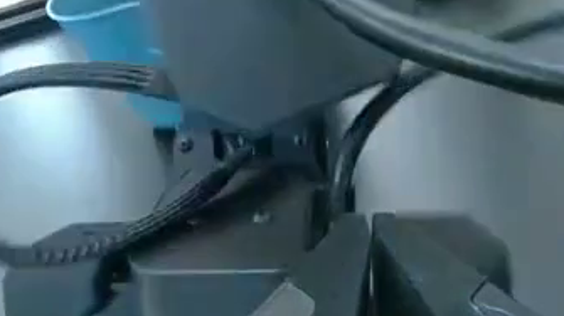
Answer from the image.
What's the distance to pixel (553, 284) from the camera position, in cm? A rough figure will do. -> Approximately 26 cm.
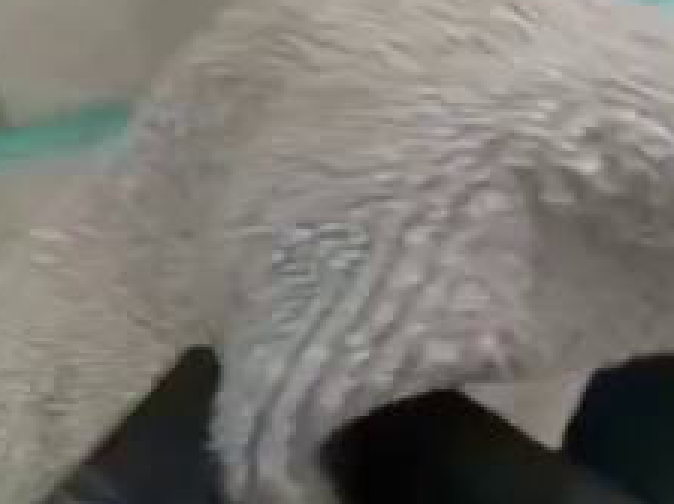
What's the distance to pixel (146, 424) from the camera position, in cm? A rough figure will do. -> Approximately 8 cm.
